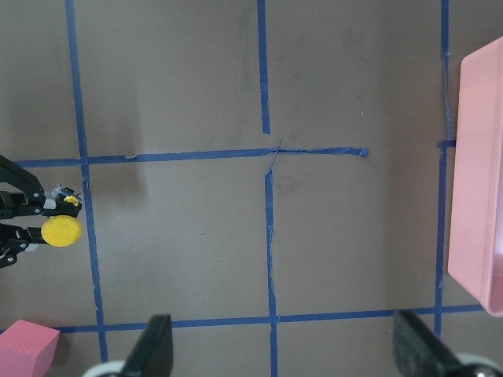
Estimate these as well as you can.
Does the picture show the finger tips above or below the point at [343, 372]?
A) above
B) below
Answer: A
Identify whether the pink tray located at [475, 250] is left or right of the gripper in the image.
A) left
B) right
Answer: B
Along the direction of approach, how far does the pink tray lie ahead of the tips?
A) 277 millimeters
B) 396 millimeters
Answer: A
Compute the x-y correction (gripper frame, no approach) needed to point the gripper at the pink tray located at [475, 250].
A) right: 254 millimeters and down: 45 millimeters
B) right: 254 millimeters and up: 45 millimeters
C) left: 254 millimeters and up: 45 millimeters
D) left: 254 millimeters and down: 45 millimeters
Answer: A
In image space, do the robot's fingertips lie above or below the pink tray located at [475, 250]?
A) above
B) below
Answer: B
